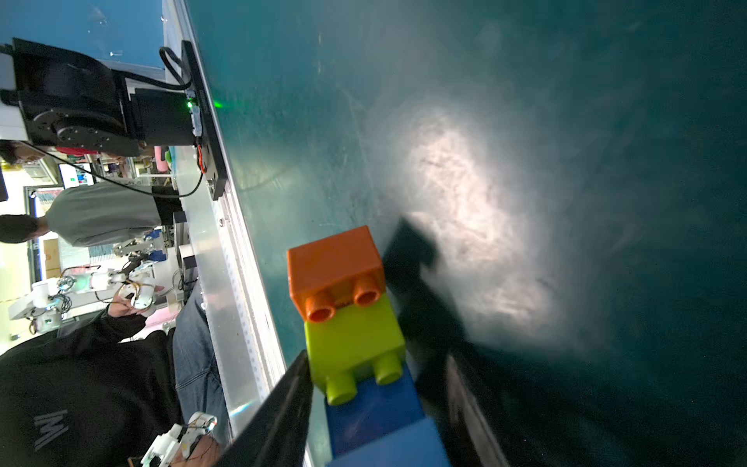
Looking at the gripper, is the lime green brick at 354,344 off to its left or its right?

Left.

